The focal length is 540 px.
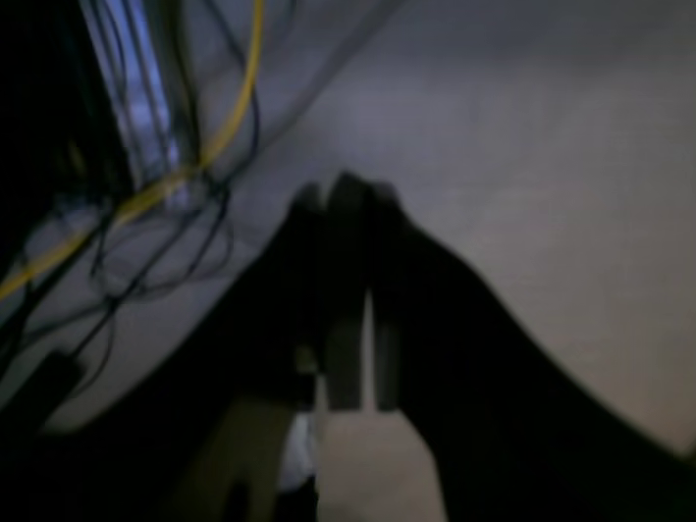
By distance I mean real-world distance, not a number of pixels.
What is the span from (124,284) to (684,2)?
31.99 inches

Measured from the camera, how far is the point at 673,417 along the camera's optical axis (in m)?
1.183

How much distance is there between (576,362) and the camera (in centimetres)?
102.5

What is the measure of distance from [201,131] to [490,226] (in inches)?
16.75

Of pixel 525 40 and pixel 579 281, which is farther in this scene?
pixel 579 281

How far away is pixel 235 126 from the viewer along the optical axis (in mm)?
655

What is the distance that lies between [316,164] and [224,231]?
0.164m

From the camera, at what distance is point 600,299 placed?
91.6 cm

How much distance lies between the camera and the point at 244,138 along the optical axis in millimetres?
668

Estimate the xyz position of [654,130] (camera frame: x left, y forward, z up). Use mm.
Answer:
(-414, 712, 176)

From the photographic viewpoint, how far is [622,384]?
3.551 ft

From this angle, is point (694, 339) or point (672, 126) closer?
point (672, 126)

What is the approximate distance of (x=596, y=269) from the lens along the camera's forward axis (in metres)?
0.870

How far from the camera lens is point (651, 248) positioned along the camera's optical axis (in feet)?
2.793

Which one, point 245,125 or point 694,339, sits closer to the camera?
point 245,125

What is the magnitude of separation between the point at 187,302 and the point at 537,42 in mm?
604

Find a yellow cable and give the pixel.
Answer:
(243,93)

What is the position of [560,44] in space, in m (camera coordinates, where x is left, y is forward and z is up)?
(-0.251, 0.626, 0.257)
